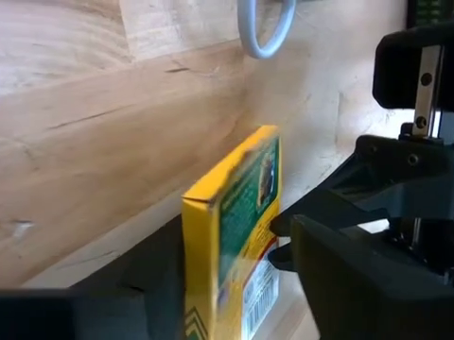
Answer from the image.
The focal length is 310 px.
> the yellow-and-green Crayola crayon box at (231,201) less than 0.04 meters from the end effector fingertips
yes
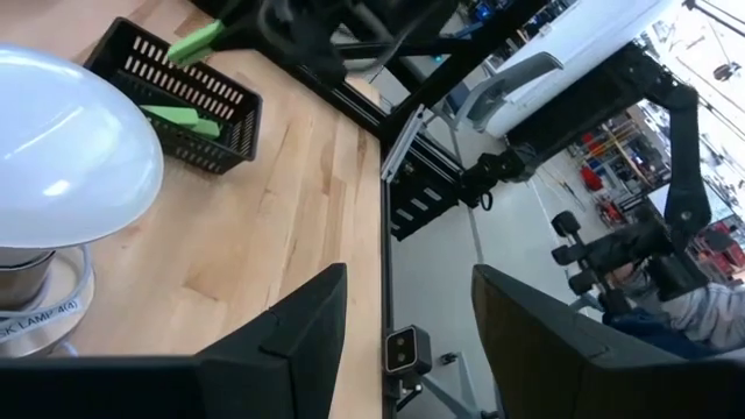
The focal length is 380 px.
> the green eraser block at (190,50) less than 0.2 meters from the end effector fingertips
no
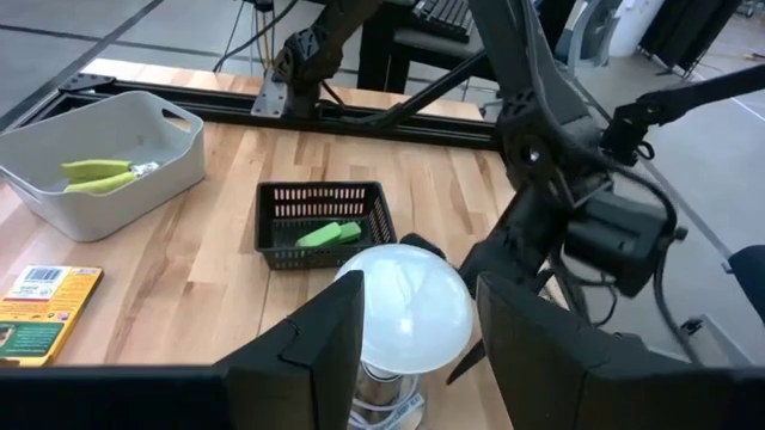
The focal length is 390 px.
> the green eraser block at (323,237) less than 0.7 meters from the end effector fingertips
yes
